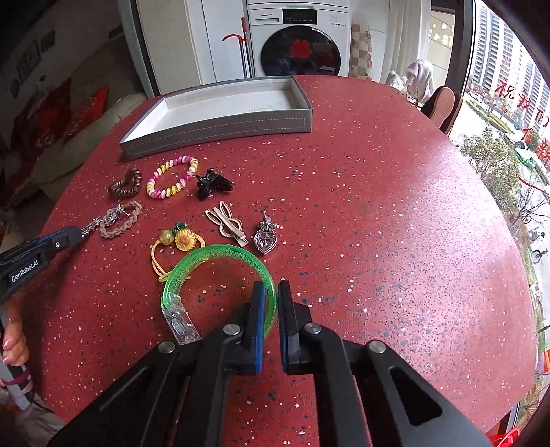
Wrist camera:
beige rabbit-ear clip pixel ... 228,223
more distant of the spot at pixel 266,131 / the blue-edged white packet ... No blue-edged white packet in view.
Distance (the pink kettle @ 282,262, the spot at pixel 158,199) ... Not in the image.
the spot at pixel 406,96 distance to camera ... 628 millimeters.
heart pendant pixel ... 266,237
